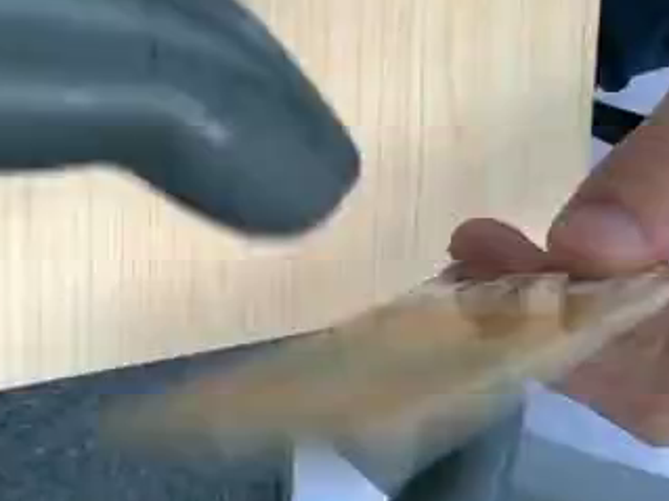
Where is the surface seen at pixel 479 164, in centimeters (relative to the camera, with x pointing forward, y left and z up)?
(48.3, -7.5, 4.4)

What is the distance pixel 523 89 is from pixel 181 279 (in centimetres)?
23.0

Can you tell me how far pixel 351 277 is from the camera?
433 mm

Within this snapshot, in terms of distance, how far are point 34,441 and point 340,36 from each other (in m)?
1.045

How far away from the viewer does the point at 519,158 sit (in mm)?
505

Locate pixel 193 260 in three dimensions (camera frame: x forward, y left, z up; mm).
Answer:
(365, 57, -5)

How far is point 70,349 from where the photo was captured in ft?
1.069

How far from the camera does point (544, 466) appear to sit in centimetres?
139.9

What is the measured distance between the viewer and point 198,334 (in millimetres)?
371

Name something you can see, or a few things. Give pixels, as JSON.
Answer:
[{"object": "blurred card", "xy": [437, 351]}]

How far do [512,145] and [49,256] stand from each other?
0.274 m

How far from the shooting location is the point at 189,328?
0.366m

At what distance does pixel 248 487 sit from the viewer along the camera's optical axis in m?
1.619

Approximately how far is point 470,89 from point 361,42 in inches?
3.12

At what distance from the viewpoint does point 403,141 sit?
0.441 meters
